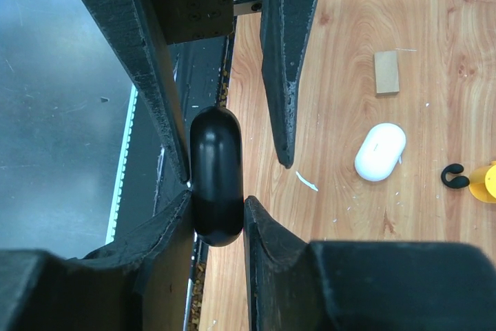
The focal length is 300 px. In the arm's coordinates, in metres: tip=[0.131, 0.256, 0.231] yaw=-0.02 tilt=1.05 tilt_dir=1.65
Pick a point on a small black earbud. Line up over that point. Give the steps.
Small black earbud: pixel (459, 182)
Spot straight below the gripper: (218, 199)
Error right in the image ≈ 0.210 m
Error up in the image ≈ 0.022 m
Image right, in the arm's axes = (cos(yaw), sin(yaw)) = (cos(-0.02), sin(-0.02)) = (1.000, -0.020)
Image up, in the arm's axes = (-sin(yaw), cos(yaw)) = (0.020, 1.000)
Move = error right × image right + error up × image up = 0.210 × (1.000, -0.020) + 0.022 × (0.020, 1.000) = (0.210, 0.018) m
Goal = tip + move = (0.131, 0.256) + (0.210, 0.018) = (0.341, 0.274) m
Length of the move = √(0.210² + 0.018²) = 0.211 m
Already lined up (within 0.02 m)? 0.211 ≥ 0.02, so no
